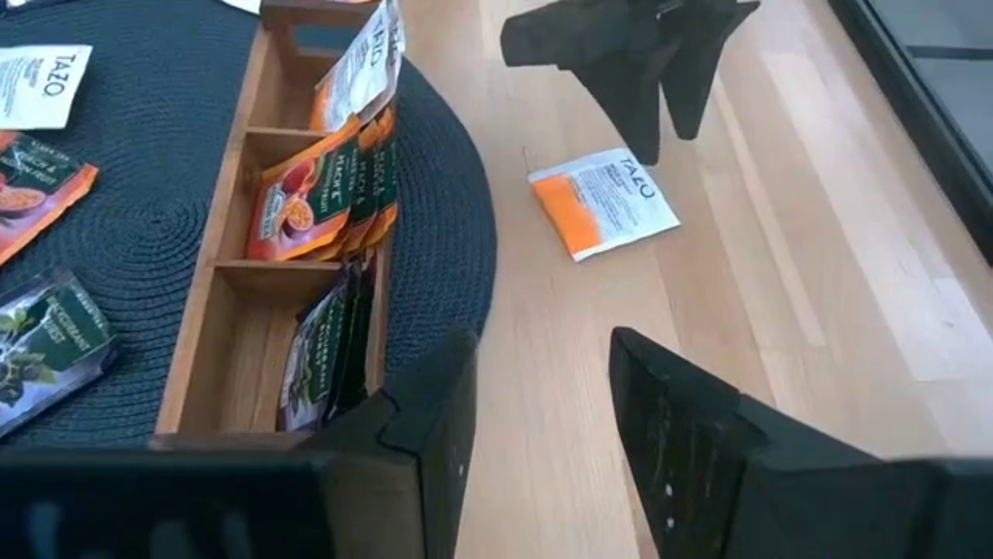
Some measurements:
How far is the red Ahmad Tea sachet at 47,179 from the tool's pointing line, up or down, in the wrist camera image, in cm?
0.9 cm up
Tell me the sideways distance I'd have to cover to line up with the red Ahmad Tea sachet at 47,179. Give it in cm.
25.7 cm left
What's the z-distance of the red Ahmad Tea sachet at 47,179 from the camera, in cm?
27.3 cm
